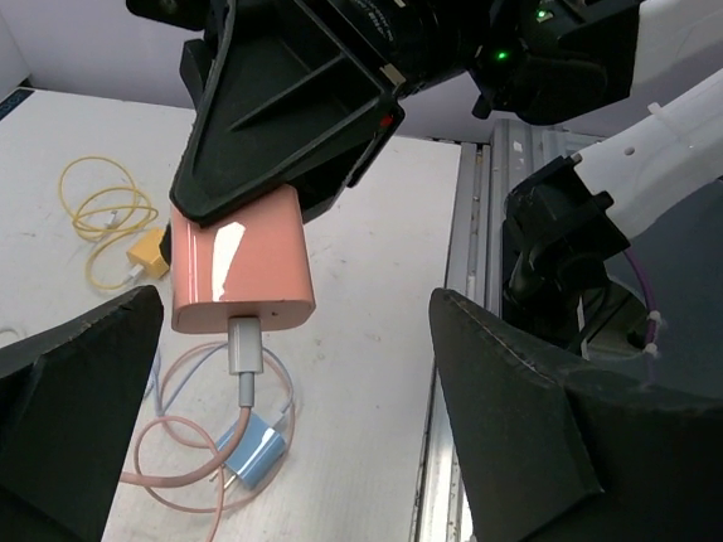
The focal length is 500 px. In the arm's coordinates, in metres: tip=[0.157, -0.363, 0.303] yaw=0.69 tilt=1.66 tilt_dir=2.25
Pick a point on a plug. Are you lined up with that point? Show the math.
Plug: at (262, 446)
Going straight down, the gripper lands at: (292, 299)
Error right in the image ≈ -0.039 m
Error up in the image ≈ 0.059 m, after correcting for the viewing angle (in raw pixels, the point is below the landing spot)
Image right, in the arm's axes = (cos(yaw), sin(yaw)) = (cos(0.69), sin(0.69)) = (0.771, 0.637)
Image up, in the arm's axes = (-sin(yaw), cos(yaw)) = (-0.637, 0.771)
Move = error right × image right + error up × image up = -0.039 × (0.771, 0.637) + 0.059 × (-0.637, 0.771) = (-0.068, 0.021) m
New position = tip + move = (0.157, -0.363) + (-0.068, 0.021) = (0.089, -0.342) m
Length of the move = √((-0.068)² + 0.021²) = 0.071 m
Lined up (within 0.02 m)? 0.071 ≥ 0.02, so no
